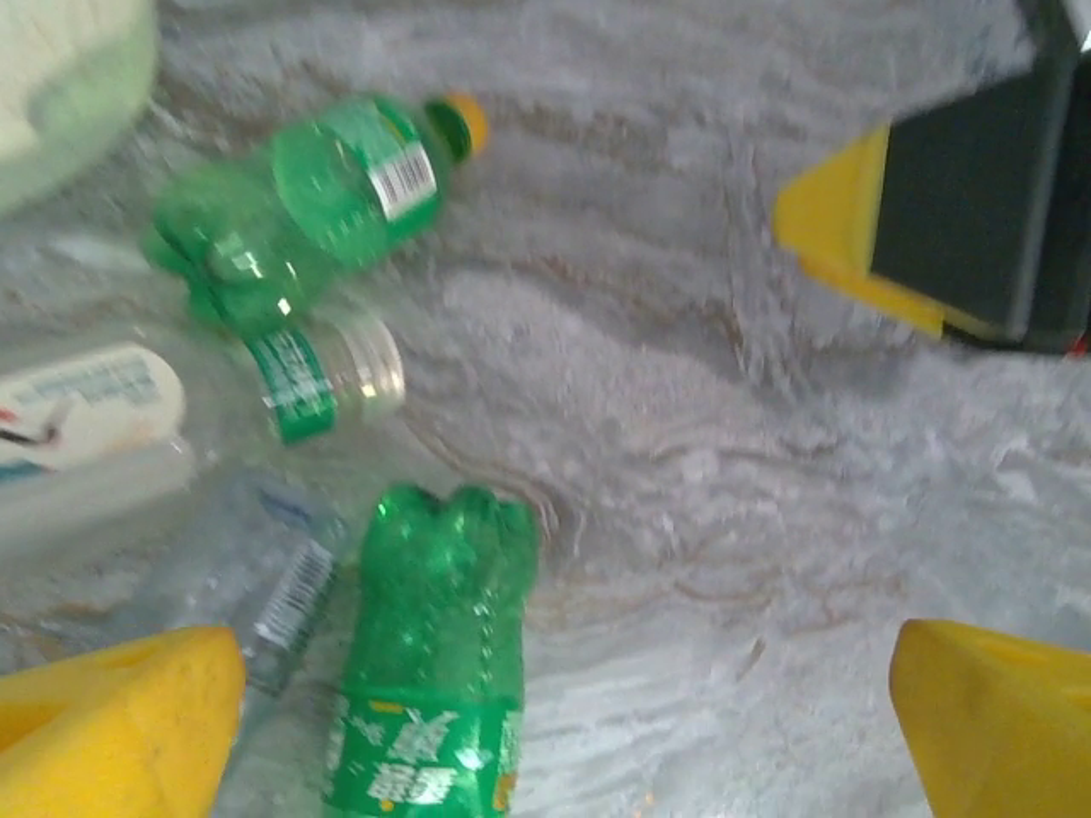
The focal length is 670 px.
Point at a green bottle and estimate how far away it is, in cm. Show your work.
Pixel: (430, 706)
Edges: (352, 647), (522, 663)
Size in pixels = sqrt((522 - 352)^2 + (663 - 647)^2) = 171 px
True size: about 5.3 cm
Depth = focal length * true size / size in pixels = 670 * 5.3 / 171 = 20.8 cm
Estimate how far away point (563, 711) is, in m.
0.263
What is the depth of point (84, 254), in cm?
25.7
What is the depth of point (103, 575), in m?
0.224
